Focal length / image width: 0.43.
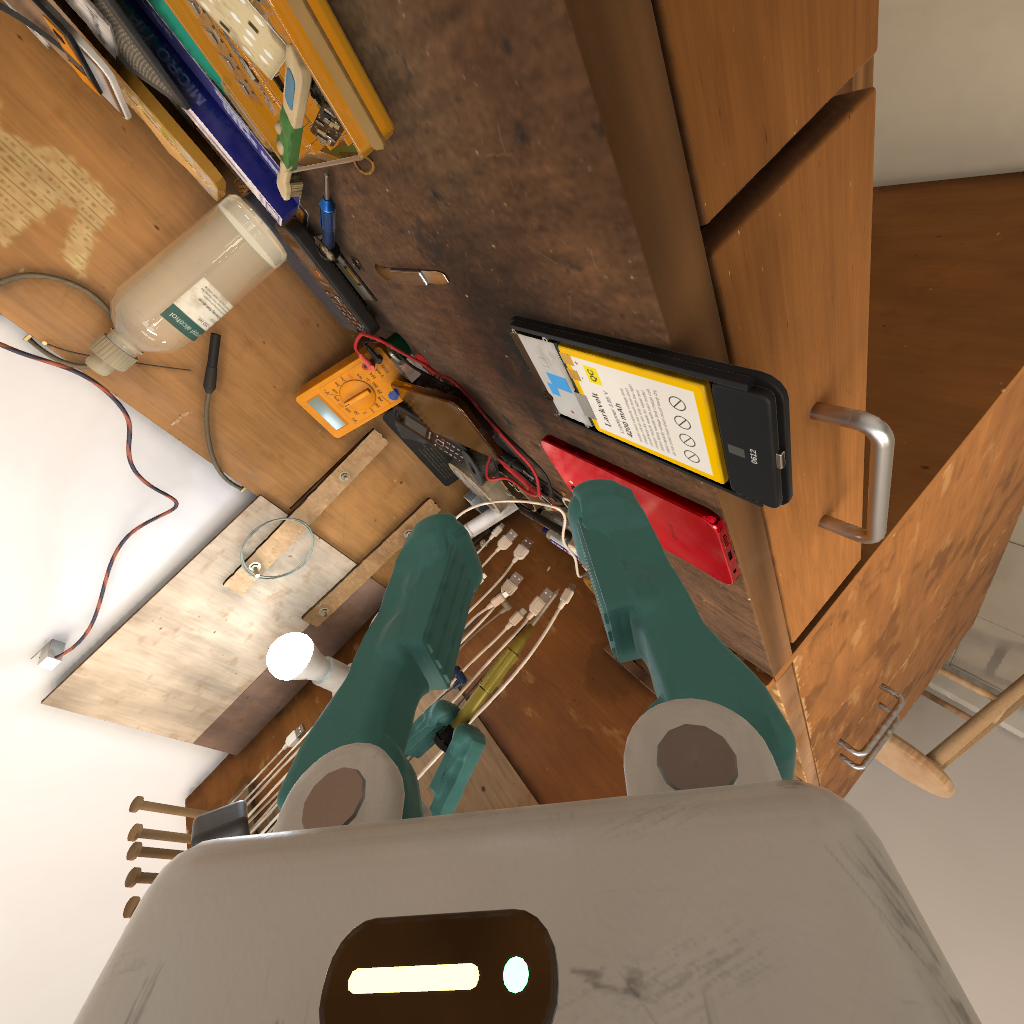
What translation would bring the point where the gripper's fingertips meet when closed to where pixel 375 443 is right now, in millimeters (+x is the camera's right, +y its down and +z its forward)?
(-184, -97, 498)

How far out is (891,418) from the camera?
50.9cm

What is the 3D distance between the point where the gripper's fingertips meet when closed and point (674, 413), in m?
0.11

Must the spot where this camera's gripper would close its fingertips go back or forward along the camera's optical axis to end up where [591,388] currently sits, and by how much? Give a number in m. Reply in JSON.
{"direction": "forward", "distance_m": 0.109}

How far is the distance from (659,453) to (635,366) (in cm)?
5.6

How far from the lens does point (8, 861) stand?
598mm

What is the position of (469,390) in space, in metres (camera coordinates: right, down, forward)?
(-0.039, -0.111, 0.427)

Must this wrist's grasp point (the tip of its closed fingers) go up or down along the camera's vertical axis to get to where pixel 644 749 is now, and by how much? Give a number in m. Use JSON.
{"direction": "down", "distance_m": 0.025}

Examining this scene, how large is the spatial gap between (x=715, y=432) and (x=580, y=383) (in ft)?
0.25

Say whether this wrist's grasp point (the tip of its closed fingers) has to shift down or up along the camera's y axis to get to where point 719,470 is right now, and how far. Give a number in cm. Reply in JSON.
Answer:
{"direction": "up", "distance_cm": 2.4}

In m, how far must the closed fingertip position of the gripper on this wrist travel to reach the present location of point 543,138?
0.12

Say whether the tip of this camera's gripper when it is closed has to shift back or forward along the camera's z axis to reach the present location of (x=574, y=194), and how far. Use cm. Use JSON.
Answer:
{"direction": "forward", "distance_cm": 3.0}

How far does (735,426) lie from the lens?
172 millimetres

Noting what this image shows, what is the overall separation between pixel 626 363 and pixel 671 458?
57 mm

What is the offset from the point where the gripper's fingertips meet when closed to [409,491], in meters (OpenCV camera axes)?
(-0.154, -0.036, 0.568)

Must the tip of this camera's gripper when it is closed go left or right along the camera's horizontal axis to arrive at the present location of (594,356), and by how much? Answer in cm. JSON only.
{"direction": "right", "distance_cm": 3.4}

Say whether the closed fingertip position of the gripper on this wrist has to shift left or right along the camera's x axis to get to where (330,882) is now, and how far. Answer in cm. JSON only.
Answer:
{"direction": "left", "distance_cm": 2.0}

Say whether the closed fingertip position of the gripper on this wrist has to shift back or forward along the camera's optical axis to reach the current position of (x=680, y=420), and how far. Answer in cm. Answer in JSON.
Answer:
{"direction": "forward", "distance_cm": 7.3}

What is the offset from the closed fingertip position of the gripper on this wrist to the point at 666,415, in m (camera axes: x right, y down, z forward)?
(0.063, -0.047, 0.078)

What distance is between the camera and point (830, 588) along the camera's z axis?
1.349 feet
